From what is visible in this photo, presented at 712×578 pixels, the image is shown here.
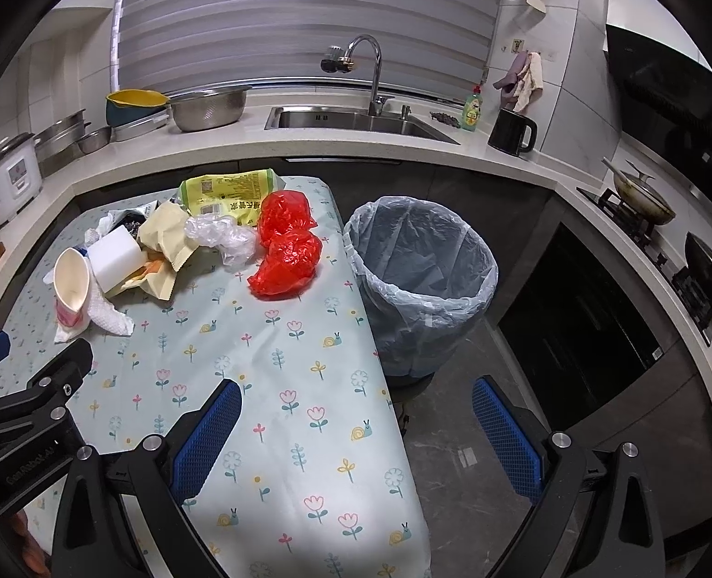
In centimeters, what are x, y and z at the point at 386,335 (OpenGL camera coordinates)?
(4.1, -6.2, -38.1)

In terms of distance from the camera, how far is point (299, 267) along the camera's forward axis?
30.6cm

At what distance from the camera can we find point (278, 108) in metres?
0.898

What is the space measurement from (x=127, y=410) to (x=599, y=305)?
112.9 centimetres

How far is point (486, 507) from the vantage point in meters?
0.710

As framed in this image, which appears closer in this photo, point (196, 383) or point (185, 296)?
point (196, 383)

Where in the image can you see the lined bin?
(425, 288)

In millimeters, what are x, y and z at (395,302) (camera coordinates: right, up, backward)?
(48, -16, -340)

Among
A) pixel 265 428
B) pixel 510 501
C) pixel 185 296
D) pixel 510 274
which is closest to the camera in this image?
pixel 265 428

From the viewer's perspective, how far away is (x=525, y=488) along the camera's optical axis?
0.188 ft

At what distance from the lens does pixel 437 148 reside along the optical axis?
66.7 cm

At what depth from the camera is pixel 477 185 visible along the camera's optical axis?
768mm

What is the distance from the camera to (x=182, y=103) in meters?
0.562

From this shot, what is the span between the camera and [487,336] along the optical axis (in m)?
1.262

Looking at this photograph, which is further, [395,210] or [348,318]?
[395,210]

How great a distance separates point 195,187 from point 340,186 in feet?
1.298

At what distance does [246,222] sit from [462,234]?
0.367 meters

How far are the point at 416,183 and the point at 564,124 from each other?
0.733 metres
